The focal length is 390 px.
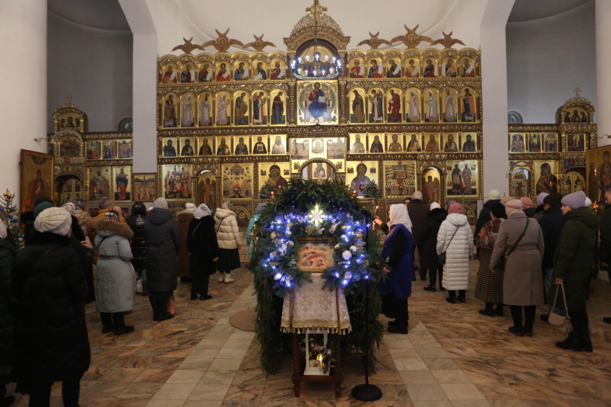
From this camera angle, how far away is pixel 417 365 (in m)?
4.22

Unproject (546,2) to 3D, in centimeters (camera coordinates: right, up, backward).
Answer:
(1215, 1015, -1975)

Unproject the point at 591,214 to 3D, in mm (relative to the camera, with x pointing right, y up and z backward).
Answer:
(3213, -128, -4414)

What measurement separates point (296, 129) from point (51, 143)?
35.0 feet

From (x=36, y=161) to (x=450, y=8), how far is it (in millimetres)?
19646

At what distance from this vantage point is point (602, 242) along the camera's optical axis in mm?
5793

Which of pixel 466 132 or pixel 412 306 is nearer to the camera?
pixel 412 306

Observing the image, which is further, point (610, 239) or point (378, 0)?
point (378, 0)

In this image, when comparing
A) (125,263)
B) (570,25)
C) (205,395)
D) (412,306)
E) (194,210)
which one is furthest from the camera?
(570,25)

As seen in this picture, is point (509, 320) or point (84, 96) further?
point (84, 96)

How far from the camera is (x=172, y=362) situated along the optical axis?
14.4 ft

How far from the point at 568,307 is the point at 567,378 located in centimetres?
87

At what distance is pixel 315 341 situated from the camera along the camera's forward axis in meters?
3.76

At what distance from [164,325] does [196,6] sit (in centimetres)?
1977

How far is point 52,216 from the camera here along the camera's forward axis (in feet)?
9.40

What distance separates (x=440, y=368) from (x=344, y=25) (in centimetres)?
2086

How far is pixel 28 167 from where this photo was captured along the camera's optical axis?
9766 mm

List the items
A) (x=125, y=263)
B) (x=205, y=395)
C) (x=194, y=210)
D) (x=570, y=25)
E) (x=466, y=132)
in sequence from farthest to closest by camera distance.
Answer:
(x=570, y=25) → (x=466, y=132) → (x=194, y=210) → (x=125, y=263) → (x=205, y=395)

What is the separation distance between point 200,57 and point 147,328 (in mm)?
13671

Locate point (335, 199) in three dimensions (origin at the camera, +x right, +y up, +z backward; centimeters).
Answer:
(29, 4, -385)

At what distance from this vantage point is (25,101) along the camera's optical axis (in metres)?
9.81

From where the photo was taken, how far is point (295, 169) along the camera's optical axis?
16.3m

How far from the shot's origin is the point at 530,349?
4.66 meters
